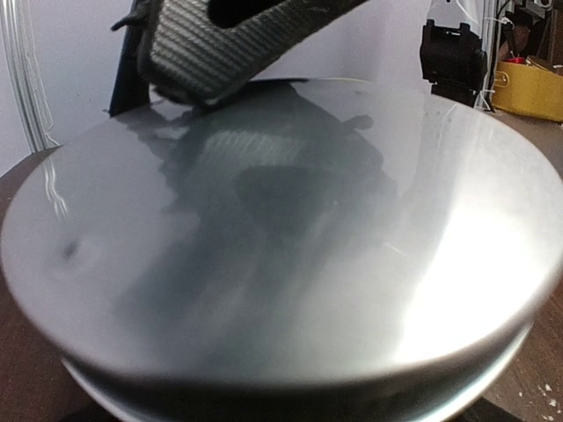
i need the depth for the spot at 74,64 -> 42.9 centimetres
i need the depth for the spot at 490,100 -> 54.3 centimetres
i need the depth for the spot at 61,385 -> 9.9 centimetres
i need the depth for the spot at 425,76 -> 33.9 centimetres
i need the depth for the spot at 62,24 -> 37.7 centimetres
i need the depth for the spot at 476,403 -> 5.6 centimetres
